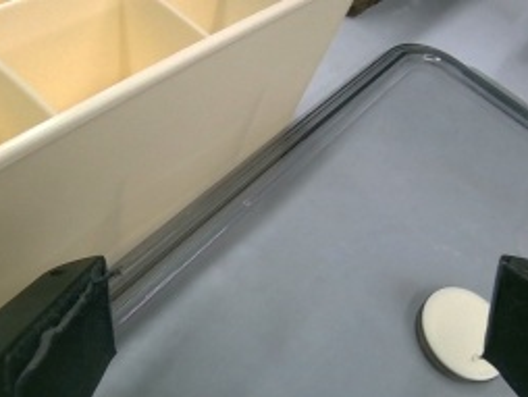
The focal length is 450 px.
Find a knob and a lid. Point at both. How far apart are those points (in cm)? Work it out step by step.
Knob: at (458, 333), depth ≈ 16.3 cm
Lid: at (312, 292), depth ≈ 16.2 cm
Difference across the image ≈ 5.5 cm
Depth difference = 16.3 - 16.2 = 0.1 cm
Straight-line distance = √(difference across the image² + depth difference²) = √(5.5² + 0.1²) = 5.5 cm
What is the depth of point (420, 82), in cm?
23.8
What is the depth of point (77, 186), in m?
0.094
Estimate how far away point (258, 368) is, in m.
0.143
